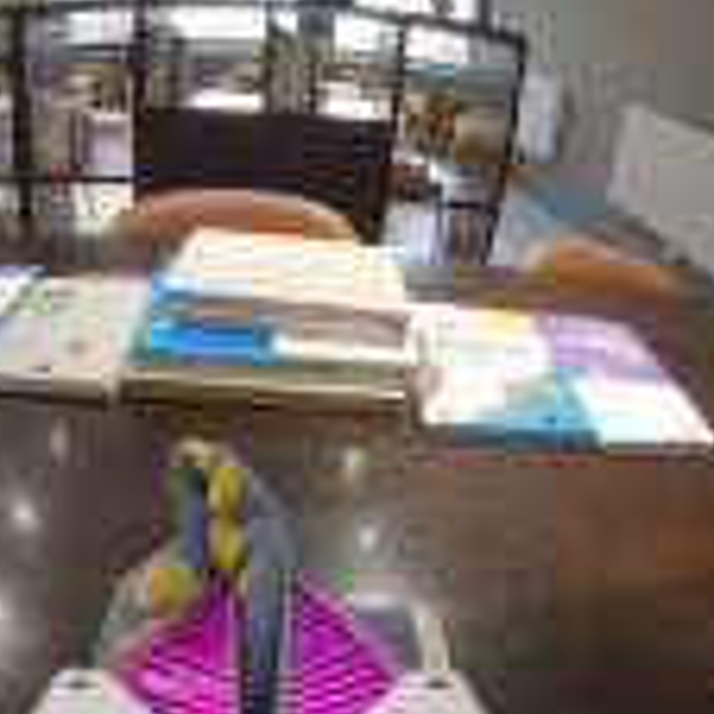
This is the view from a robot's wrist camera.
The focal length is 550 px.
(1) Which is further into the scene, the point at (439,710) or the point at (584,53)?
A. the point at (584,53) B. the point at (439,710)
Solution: A
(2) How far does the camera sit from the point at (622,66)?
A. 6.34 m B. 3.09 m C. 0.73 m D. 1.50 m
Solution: B
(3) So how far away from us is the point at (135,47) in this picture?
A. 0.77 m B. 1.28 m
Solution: B
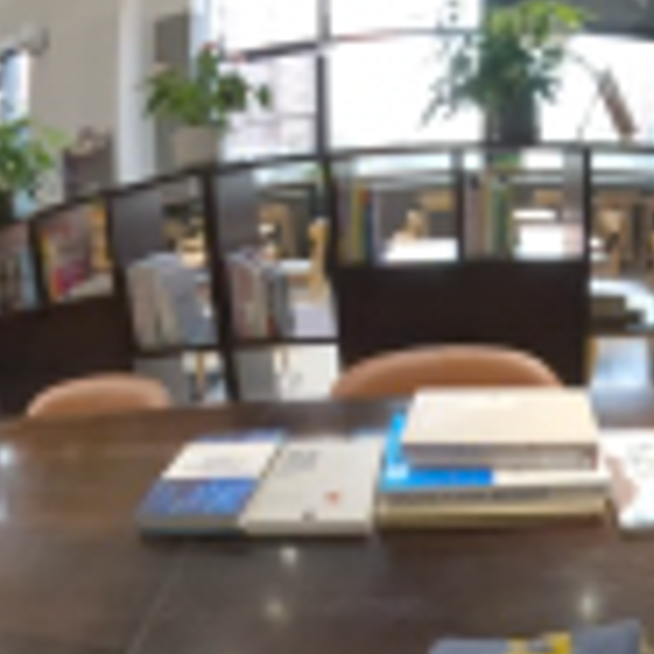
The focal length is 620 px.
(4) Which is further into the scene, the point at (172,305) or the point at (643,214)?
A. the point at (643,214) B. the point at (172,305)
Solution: A
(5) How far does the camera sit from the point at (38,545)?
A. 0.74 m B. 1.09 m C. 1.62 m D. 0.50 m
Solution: A
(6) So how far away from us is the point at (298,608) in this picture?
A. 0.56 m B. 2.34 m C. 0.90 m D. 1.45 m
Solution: A
